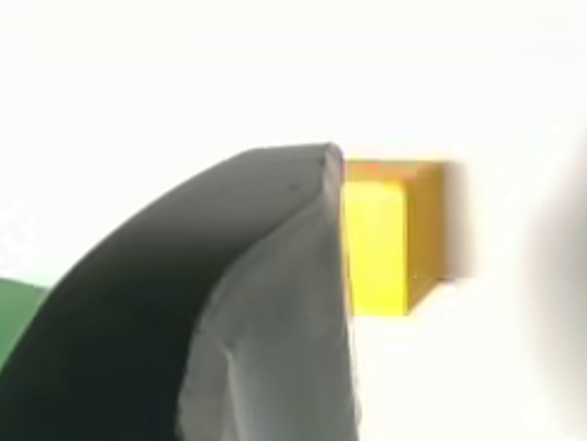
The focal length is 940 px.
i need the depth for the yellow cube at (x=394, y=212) Around 265mm.
